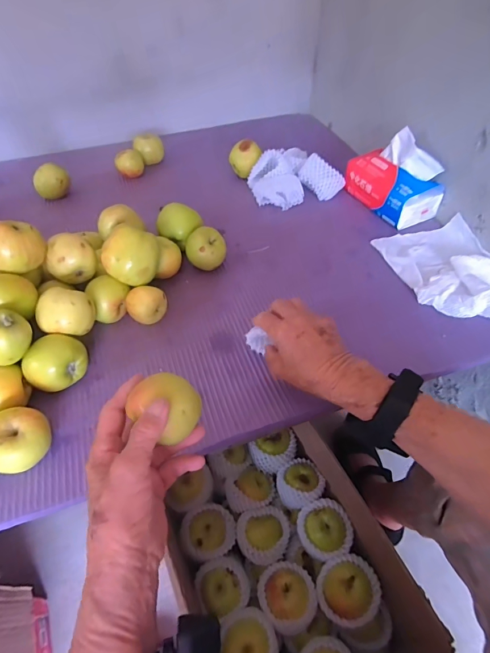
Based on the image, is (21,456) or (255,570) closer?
(21,456)

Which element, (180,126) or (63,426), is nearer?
(63,426)

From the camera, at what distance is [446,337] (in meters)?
0.492

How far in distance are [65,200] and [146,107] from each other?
283 mm

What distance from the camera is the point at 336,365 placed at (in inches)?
14.21

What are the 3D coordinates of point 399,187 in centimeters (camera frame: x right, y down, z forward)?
(25.4, -22.8, 59.9)

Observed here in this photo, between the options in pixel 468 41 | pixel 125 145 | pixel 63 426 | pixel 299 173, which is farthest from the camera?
pixel 125 145

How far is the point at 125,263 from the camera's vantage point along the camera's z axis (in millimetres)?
469

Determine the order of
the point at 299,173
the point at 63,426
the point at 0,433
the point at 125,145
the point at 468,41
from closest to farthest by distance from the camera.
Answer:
the point at 0,433
the point at 63,426
the point at 468,41
the point at 299,173
the point at 125,145

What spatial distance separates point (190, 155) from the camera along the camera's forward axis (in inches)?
31.73

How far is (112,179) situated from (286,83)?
0.472 metres

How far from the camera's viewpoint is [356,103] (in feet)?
2.492

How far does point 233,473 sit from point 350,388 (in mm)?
358

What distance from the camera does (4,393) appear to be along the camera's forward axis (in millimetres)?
395

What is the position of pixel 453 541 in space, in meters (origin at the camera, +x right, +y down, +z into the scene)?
(0.217, 0.224, 0.381)

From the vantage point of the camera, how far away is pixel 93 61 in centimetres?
72.2

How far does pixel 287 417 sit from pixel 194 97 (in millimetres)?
754

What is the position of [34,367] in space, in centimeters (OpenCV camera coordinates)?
(-23.8, 4.6, 41.4)

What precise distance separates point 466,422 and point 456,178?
445 mm

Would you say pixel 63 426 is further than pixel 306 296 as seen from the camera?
No

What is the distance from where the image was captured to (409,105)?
0.640 metres

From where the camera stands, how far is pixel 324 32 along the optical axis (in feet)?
2.530

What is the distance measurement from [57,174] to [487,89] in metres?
0.705
